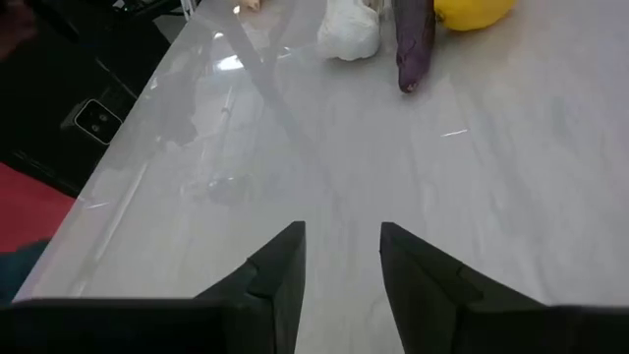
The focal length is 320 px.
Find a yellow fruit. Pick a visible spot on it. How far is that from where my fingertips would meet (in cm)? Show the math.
Where the fingertips would meet: pixel (346, 233), depth ~ 10.9 cm
Yellow fruit: pixel (464, 15), depth ~ 22.2 cm
Forward = object depth - fingertip depth = 22.2 - 10.9 = 11.3 cm
Right of the fingertips ~ 9.4 cm
Down from the fingertips ~ -13.4 cm
Total distance = sqrt(forward**2 + right**2 + down**2) = sqrt(11.3**2 + 9.4**2 + (-13.4)**2) = 19.9 cm
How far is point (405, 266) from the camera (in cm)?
8.3
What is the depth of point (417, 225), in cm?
16.7
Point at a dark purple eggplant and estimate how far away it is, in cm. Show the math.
Location: (414, 65)
Edges: (398, 46), (432, 44)
Size in pixels = sqrt((432 - 398)**2 + (46 - 44)**2) = 34 px
Actual size ~ 2.5 cm
Distance from the camera = focal length * actual size / size in pixels = 320 * 2.5 / 34 = 23.5 cm
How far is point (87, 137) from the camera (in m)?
0.350
